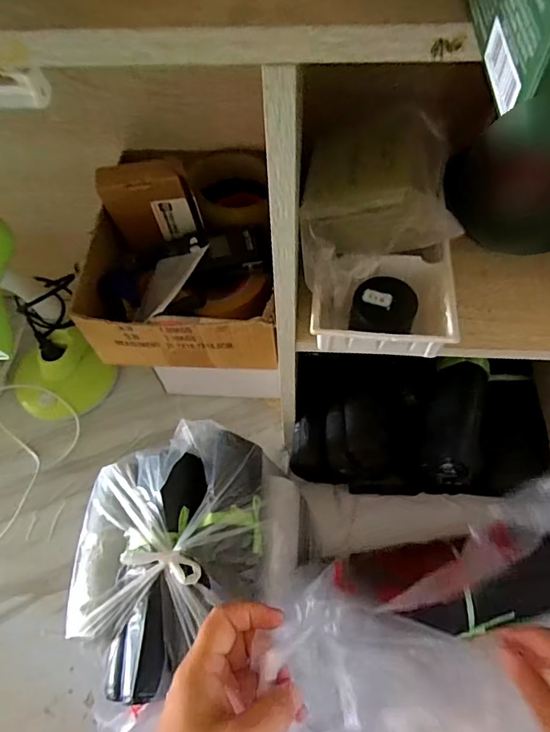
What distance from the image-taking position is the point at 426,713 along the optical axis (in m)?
0.457

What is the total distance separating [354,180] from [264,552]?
1.066 ft

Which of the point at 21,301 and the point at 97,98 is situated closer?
the point at 97,98

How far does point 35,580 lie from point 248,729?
15.43 inches

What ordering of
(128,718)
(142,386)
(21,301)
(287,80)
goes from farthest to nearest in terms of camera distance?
(142,386) > (21,301) > (128,718) > (287,80)

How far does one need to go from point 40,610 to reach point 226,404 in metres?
0.323

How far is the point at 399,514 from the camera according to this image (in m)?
0.569

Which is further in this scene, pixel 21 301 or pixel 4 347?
pixel 21 301

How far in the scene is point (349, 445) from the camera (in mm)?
504

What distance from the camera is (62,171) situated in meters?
0.559

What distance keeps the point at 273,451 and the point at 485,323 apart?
0.304 metres

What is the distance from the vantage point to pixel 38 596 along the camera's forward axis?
1.754ft

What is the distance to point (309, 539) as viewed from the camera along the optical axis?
53.3 cm

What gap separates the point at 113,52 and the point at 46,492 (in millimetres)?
527

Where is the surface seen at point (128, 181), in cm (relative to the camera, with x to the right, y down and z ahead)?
(-13.3, -16.8, 42.9)

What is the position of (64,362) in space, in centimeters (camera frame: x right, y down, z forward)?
(-28.3, -0.5, 63.3)

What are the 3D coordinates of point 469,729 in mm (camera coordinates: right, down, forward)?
(185, 346, 448)

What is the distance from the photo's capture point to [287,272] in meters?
0.325

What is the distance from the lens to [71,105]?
1.615 ft

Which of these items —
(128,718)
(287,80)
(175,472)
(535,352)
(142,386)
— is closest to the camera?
(287,80)

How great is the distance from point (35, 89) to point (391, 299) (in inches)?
10.63

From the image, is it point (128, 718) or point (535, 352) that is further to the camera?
point (535, 352)

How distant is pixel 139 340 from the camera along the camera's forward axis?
430 millimetres
